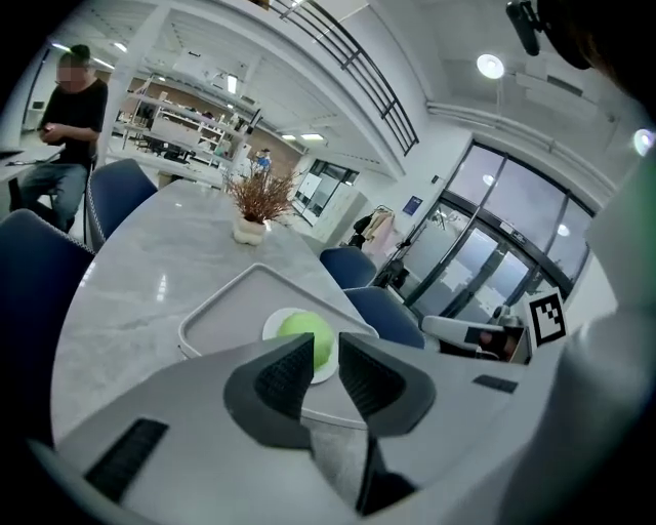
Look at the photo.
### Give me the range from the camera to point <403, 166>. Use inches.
Roughly 127.7in

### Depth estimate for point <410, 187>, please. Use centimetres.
Roughly 332.6cm

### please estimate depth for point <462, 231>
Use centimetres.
Roughly 264.0cm

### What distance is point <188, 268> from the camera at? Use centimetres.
Roughly 26.6cm

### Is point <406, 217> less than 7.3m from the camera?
Yes

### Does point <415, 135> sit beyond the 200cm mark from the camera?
Yes

